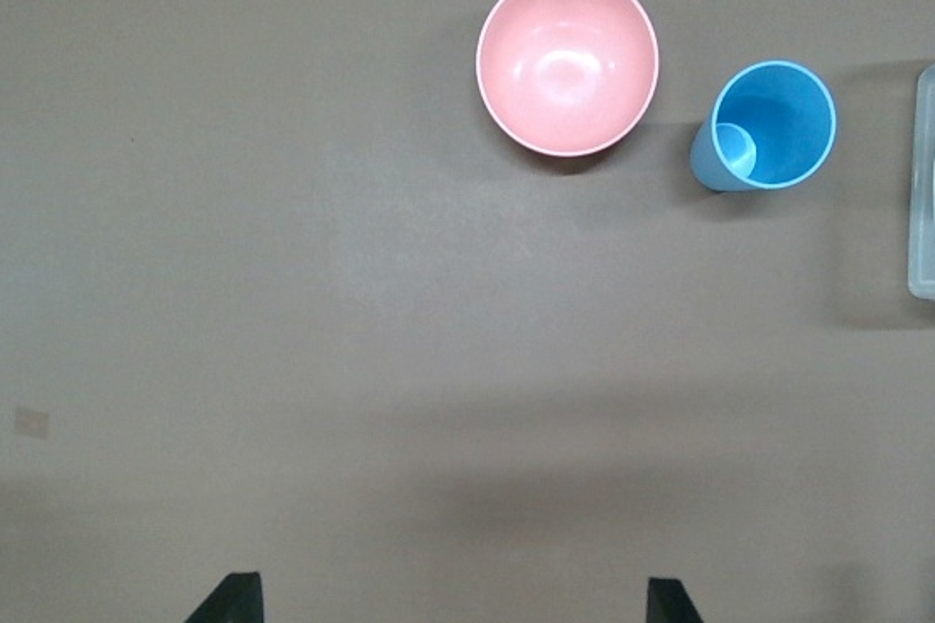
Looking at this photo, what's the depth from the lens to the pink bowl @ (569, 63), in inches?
20.5
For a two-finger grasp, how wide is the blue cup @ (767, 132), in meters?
0.087
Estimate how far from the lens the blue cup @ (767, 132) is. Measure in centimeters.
50.8
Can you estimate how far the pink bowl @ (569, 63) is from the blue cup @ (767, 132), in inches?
6.5
